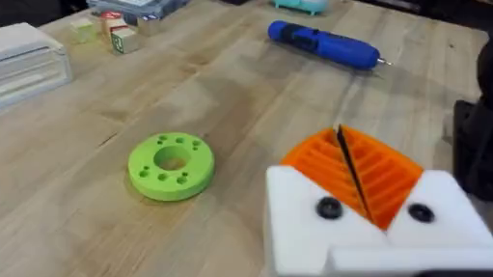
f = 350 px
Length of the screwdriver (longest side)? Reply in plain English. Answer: At full length, the screwdriver measures close to 23.3 cm.
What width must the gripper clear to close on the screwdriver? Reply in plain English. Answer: For the screwdriver, the width is 4.3 cm.
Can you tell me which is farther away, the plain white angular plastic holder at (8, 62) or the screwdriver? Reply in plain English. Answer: In this photo, of the plain white angular plastic holder at (8, 62) and the screwdriver, the more distant one is the screwdriver.
